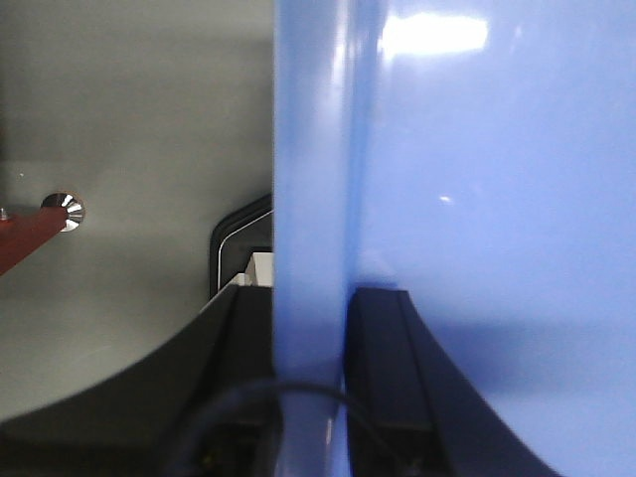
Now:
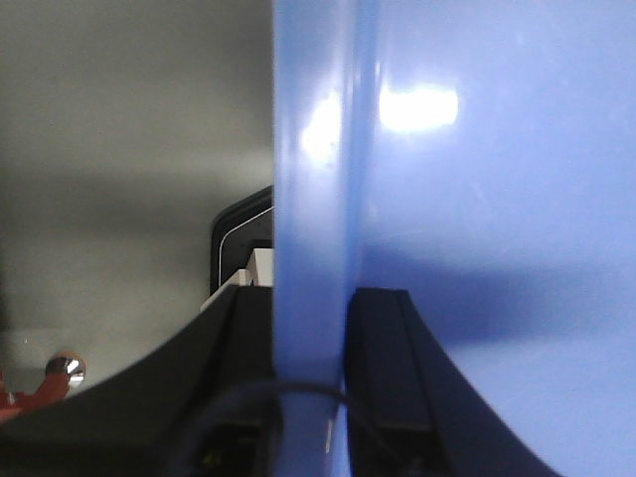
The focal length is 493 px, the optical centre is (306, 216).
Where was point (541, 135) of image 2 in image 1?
[539, 134]
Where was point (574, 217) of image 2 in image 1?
[573, 215]
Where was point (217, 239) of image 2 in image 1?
[216, 243]
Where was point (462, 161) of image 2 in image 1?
[461, 160]
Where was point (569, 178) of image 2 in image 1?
[568, 176]
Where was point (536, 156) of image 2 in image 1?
[534, 155]
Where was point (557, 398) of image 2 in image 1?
[557, 398]
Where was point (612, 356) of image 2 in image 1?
[612, 355]
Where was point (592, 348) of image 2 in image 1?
[592, 347]
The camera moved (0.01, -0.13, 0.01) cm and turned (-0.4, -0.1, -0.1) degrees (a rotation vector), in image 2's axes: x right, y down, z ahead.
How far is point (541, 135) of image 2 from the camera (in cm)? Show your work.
Same point in image 1: (539, 134)
Lens distortion: small
Without the rotation = (539, 134) rotated by (0.4, 0.1, 0.1) degrees = (540, 131)
Shift in y = 131 - 135 = -4 px, too small to triangulate
Estimated depth ≈ 12.2 cm
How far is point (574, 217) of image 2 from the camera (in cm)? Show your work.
Same point in image 1: (573, 215)
Lens distortion: small
Without the rotation = (573, 215) rotated by (0.4, 0.1, 0.1) degrees = (574, 212)
Shift in y = 212 - 217 = -5 px, too small to triangulate
Estimated depth ≈ 13.0 cm
